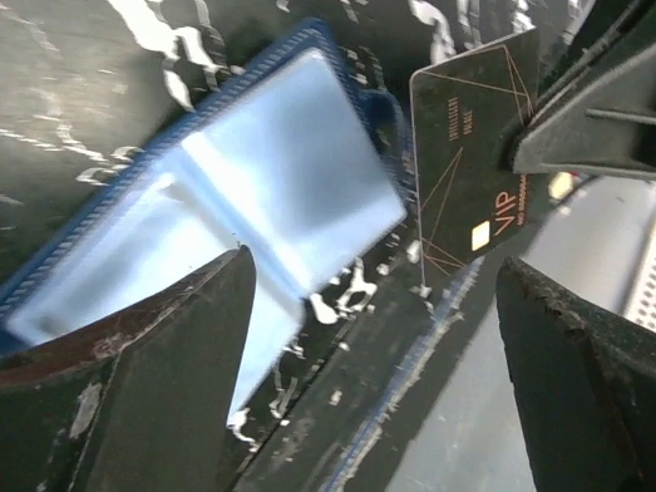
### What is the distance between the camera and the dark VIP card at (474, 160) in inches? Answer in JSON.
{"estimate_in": 7.2}

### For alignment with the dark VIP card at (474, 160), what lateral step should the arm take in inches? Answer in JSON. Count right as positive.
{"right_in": 1.4}

